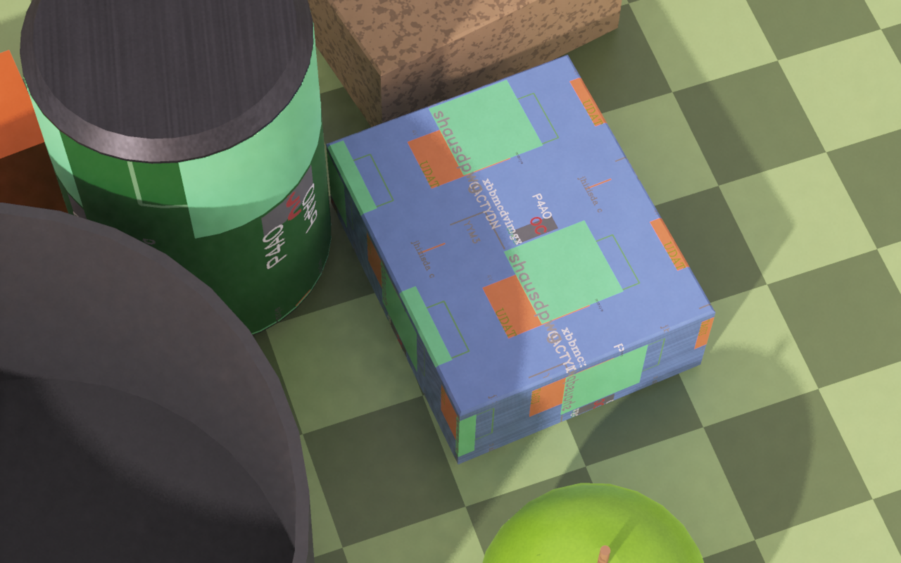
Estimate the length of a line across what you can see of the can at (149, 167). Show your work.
Real span ~ 7.5 cm
Edges: (53, 167), (326, 167)
Span in the image = 326 - 53 = 273 px
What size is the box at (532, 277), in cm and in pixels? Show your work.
Real span ~ 9.9 cm
Edges: (446, 99), (595, 407)
Span in the image = sqrt((595 - 446)**2 + (407 - 99)**2) = 342 px
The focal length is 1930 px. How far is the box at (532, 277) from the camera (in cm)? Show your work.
Distance = focal length * real span / span in the image = 1930 * 9.9 / 342 = 55.9 cm
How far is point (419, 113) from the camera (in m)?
0.563
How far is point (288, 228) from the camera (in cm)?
52.6
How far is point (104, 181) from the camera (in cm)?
48.6
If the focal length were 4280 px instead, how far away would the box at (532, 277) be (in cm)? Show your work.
Distance = focal length * real span / span in the image = 4280 * 9.9 / 342 = 123.9 cm
